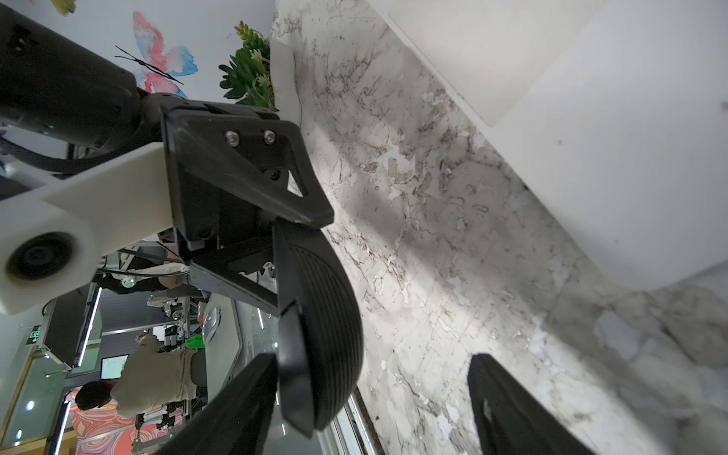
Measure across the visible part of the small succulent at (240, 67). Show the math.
Actual span ≈ 6.3 cm
Edge pixels: (221, 70), (268, 64)
Span in the image = √((268 - 221)² + (70 - 64)²) = 47 px
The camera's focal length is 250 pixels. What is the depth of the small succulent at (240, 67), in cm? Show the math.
Depth = focal length · actual span / span in the image = 250 · 6.3 / 47 = 33.5 cm
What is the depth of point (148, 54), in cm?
48.6
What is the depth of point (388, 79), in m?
0.21
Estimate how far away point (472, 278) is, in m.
0.14
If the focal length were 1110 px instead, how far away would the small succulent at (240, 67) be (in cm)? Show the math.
Depth = focal length · actual span / span in the image = 1110 · 6.3 / 47 = 148.8 cm
